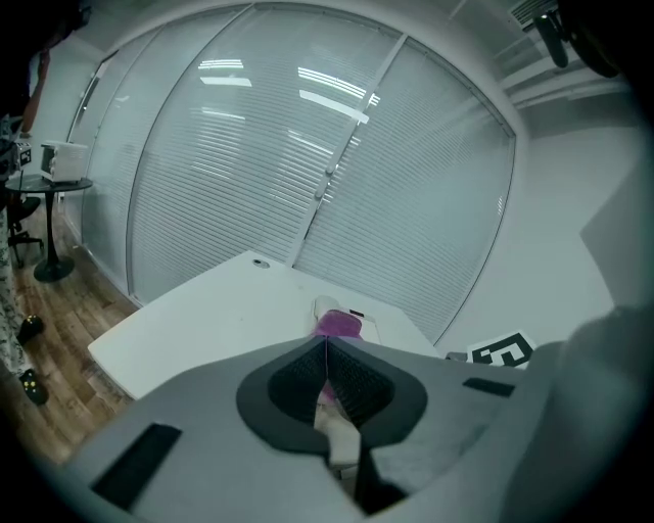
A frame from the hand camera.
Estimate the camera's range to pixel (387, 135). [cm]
Approx. 54.8 centimeters

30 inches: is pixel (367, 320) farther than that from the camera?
No

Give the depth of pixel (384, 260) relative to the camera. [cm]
Approx. 70.6 centimeters

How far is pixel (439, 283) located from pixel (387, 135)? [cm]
Approx. 80.2 centimeters

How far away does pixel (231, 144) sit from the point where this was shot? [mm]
Approx. 507 millimeters

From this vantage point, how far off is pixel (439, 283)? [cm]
Approx. 75.5 centimeters

